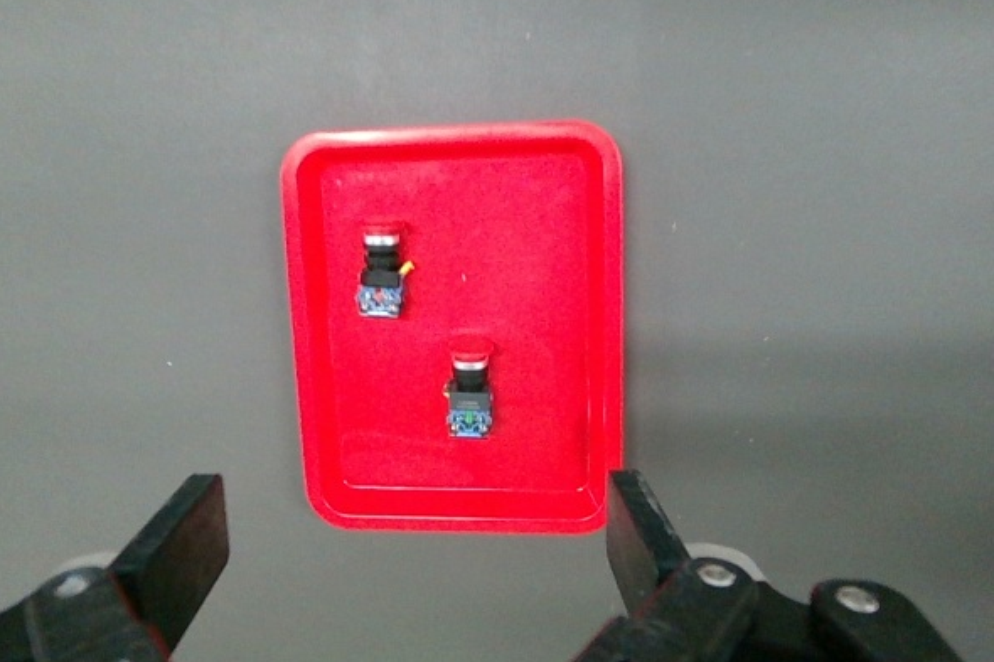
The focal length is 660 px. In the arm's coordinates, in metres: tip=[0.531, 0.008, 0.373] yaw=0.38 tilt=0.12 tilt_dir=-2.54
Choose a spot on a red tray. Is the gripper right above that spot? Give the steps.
Red tray: pixel (506, 211)
Where the gripper would land: (503, 291)
Gap right in the picture ≈ 0.003 m
Gap up in the picture ≈ 0.065 m
Picture right, in the arm's axes = (cos(yaw), sin(yaw)) = (cos(0.38), sin(0.38)) = (0.929, 0.371)
Picture up, in the arm's axes = (-sin(yaw), cos(yaw)) = (-0.371, 0.929)
Move = gap right · picture right + gap up · picture up = 0.003 · (0.929, 0.371) + 0.065 · (-0.371, 0.929) = (-0.021, 0.061) m
Target = tip + move = (0.531, 0.008) + (-0.021, 0.061) = (0.510, 0.069) m
Distance to move = √((-0.021)² + 0.061²) = 0.065 m
Lined up (within 0.02 m)? 0.065 ≥ 0.02, so no
